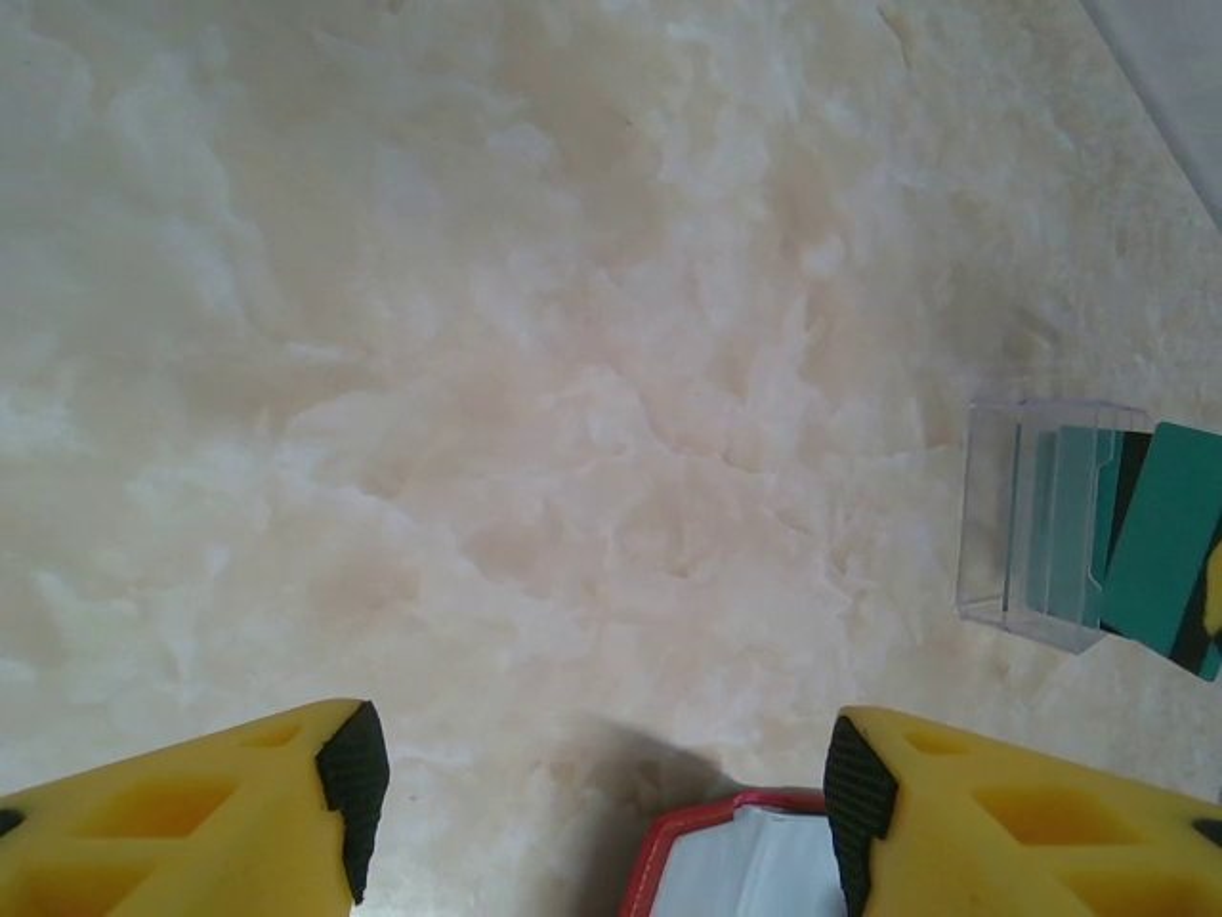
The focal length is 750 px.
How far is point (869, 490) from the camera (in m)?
0.317
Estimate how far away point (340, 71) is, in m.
0.188
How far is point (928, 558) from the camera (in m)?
0.345
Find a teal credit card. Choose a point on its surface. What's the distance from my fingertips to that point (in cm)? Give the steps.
Where the fingertips would meet: at (604, 739), depth ≈ 9.4 cm
Teal credit card: at (1165, 545), depth ≈ 28.8 cm
Ahead = object depth − fingertip depth = 28.8 − 9.4 = 19.4 cm
Right of the fingertips ≈ 21.9 cm
Down from the fingertips ≈ -0.3 cm
Distance = √(ahead² + right² + down²) = √(19.4² + 21.9² + (-0.3)²) = 29.3 cm
